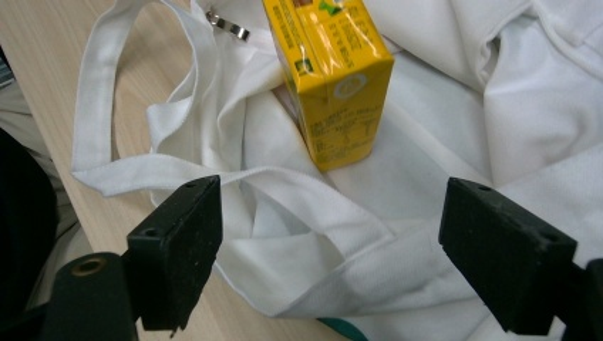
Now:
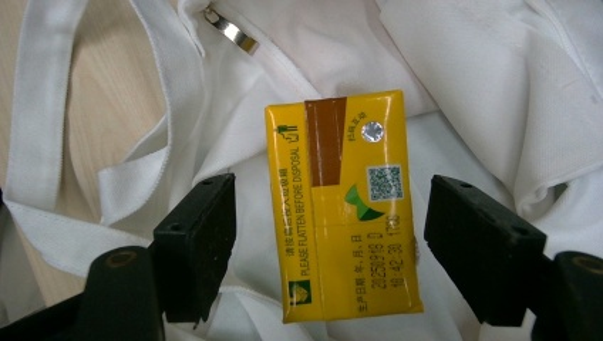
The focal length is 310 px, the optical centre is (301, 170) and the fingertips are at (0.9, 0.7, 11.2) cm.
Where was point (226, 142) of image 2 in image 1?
[240, 84]
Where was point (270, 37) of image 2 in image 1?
[258, 28]
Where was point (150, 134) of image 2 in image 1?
[181, 85]
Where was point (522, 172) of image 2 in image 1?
[466, 46]
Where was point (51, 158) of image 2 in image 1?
[103, 149]
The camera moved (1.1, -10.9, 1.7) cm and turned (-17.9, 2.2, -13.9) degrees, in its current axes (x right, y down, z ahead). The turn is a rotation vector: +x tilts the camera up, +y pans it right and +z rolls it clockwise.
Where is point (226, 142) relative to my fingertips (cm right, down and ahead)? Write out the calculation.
Same point in image 1: (240, 84)
Lens distortion: small
With the camera's turn undone = (240, 84) rotated by (17.9, -2.2, 13.9) degrees = (256, -52)
Parallax in y = -52 − 142 = -194 px
Pixels from centre = -52 − 170 = -222 px
Depth = (focal length × move down − pixels from centre × move ahead) / parallax = (310 × (-10.9) − (-222) × 1.7) / (-194) = (-3379 − (-377.4)) / (-194) = -3001.6 / (-194) = 15.5 cm
Right of the camera = (x − centre x) × depth / focal length = (226 − 301) × 15.5 / 310 = -3.8 cm
Down from the camera = (y − centre y) × depth / focal length = (142 − 170) × 15.5 / 310 = -1.4 cm
Offset = (right, down, depth) − fingertips = (-3.8, -1.4, 15.5) − (0.9, 0.7, 11.2) = (-4.7, -2.1, 4.3) cm
Between the fingers? no
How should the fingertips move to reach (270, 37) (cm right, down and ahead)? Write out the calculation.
Same point in image 1: (258, 28)
Lens distortion: small
With the camera's turn undone = (258, 28) rotated by (17.9, -2.2, 13.9) degrees = (292, -125)
Parallax in y = -125 − 37 = -162 px
Pixels from centre = -125 − 170 = -295 px
Depth = (focal length × move down − pixels from centre × move ahead) / parallax = (310 × (-10.9) − (-295) × 1.7) / (-162) = (-3379 − (-501.5)) / (-162) = -2877.5 / (-162) = 17.8 cm
Right of the camera = (x − centre x) × depth / focal length = (270 − 301) × 17.8 / 310 = -1.8 cm
Down from the camera = (y − centre y) × depth / focal length = (37 − 170) × 17.8 / 310 = -7.6 cm
Offset = (right, down, depth) − fingertips = (-1.8, -7.6, 17.8) − (0.9, 0.7, 11.2) = (-2.7, -8.3, 6.6) cm
Between the fingers? no
